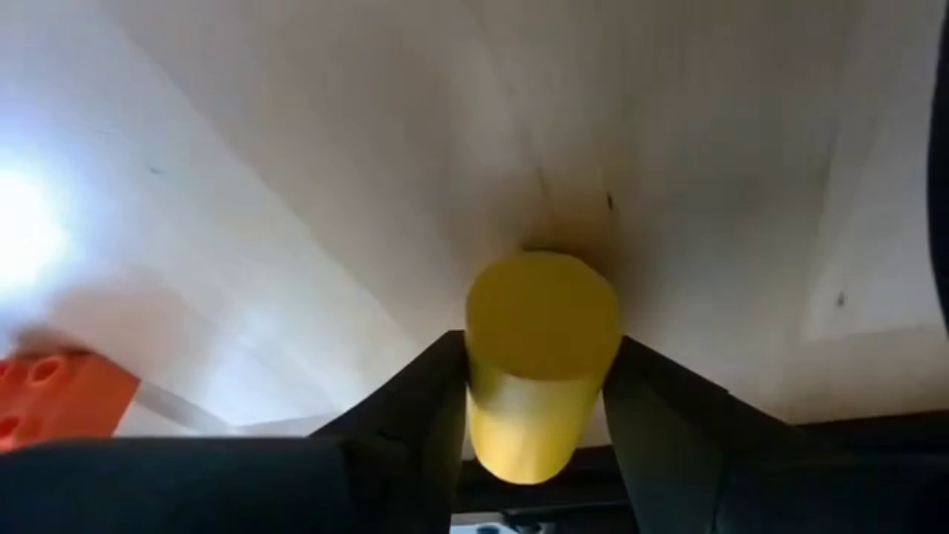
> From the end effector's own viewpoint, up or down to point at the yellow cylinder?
Up.
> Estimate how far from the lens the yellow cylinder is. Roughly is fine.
3 inches.
